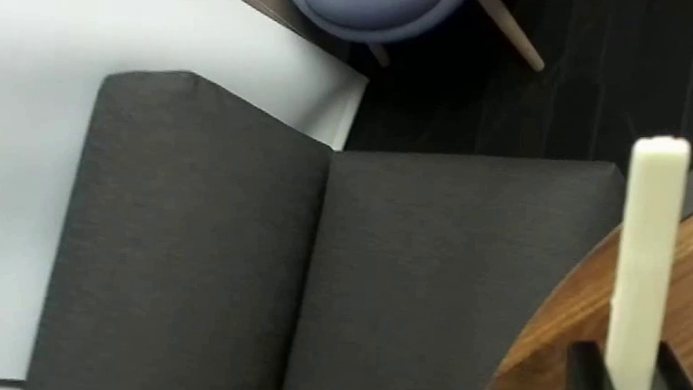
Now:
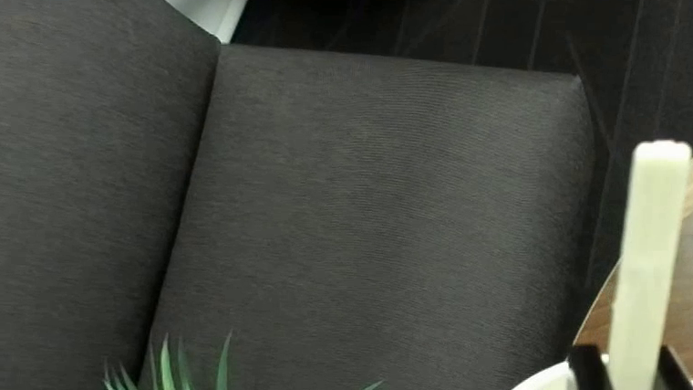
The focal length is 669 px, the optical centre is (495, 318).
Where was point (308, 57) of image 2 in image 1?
[395, 160]
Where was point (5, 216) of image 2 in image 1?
[176, 307]
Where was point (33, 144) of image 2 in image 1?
[194, 252]
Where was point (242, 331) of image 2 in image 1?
[346, 386]
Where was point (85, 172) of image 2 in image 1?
[230, 268]
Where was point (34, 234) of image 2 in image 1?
[195, 319]
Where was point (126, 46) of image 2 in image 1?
[258, 169]
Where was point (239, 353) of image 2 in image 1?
out of view
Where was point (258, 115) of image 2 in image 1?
[357, 211]
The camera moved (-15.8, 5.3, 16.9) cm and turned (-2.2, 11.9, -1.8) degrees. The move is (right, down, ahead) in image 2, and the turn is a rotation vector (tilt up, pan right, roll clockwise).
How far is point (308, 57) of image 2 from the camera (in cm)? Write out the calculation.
Same point in image 1: (395, 160)
Lens distortion: small
Without the rotation = (395, 160) rotated by (2.2, -11.9, 1.8) degrees = (250, 118)
Shift in y = 118 - 57 = 61 px
Pixels from centre = 118 - 318 = -200 px
Depth = (focal length * move down - pixels from centre * move ahead) / shift = (669 * 5.3 - (-200) * 16.9) / 61 = (3545.7 - (-3380)) / 61 = 6925.7 / 61 = 113.5 cm
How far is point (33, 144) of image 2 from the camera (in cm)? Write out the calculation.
Same point in image 1: (194, 252)
Lens distortion: small
Without the rotation = (194, 252) rotated by (2.2, -11.9, 1.8) degrees = (8, 203)
Shift in y = 203 - 144 = 59 px
Pixels from centre = 203 - 318 = -115 px
Depth = (focal length * move down - pixels from centre * move ahead) / shift = (669 * 5.3 - (-115) * 16.9) / 59 = (3545.7 - (-1943.5)) / 59 = 5489.2 / 59 = 93.0 cm
